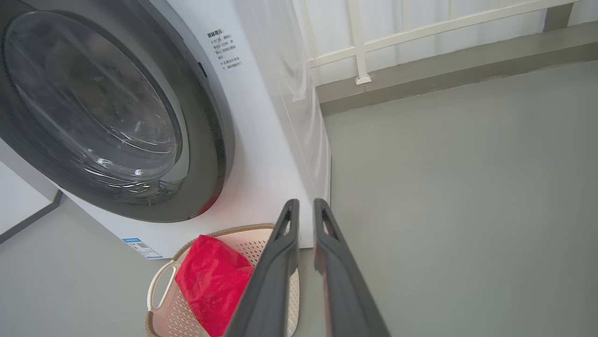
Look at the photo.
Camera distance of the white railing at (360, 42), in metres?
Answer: 1.001 metres.
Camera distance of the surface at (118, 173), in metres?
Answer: 0.469 metres.
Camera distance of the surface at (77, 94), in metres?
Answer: 0.413 metres.
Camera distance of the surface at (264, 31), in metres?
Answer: 0.348 metres.
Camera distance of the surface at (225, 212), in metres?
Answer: 0.504 metres.
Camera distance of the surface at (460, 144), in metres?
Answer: 0.698 metres.
